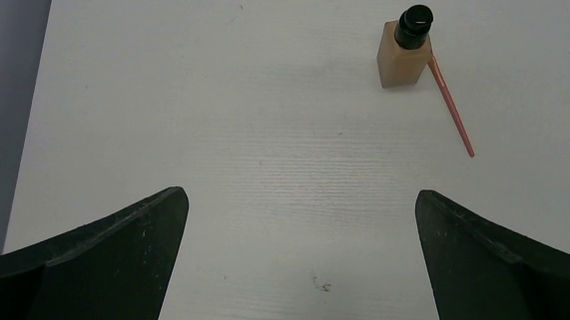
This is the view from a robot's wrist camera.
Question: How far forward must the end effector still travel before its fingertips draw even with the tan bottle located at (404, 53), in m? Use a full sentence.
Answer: The approach-axis offset between the TCP and the tan bottle located at (404, 53) is 0.155 metres.

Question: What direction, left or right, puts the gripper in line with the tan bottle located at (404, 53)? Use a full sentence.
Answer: From the hand's current position, the tan bottle located at (404, 53) is to the right.

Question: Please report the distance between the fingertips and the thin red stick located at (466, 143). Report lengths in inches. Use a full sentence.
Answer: The gap between the jaw tips and the thin red stick located at (466, 143) is about 9.1 inches.

